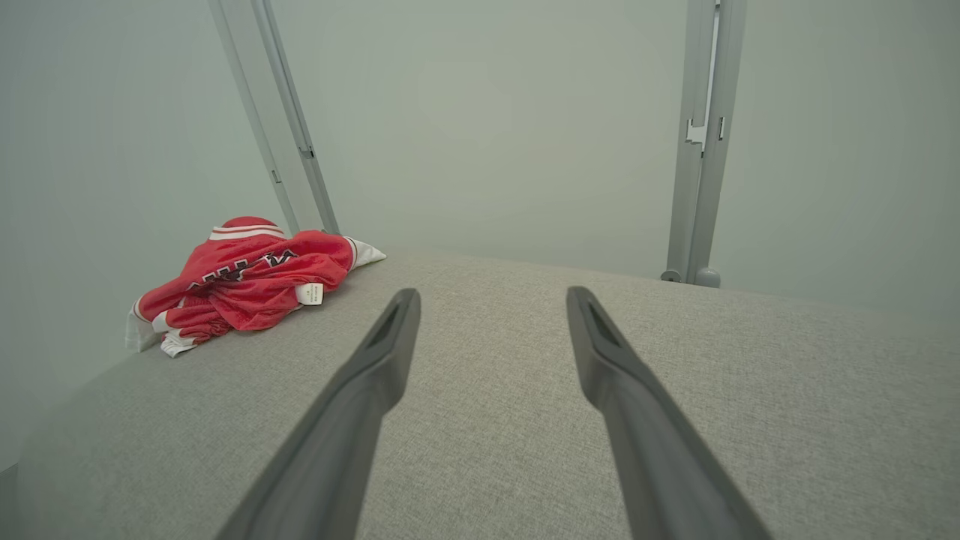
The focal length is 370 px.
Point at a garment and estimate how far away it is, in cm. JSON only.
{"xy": [247, 280], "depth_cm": 43.0}
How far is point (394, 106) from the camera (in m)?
0.865
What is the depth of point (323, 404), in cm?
7.1
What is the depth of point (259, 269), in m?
0.432
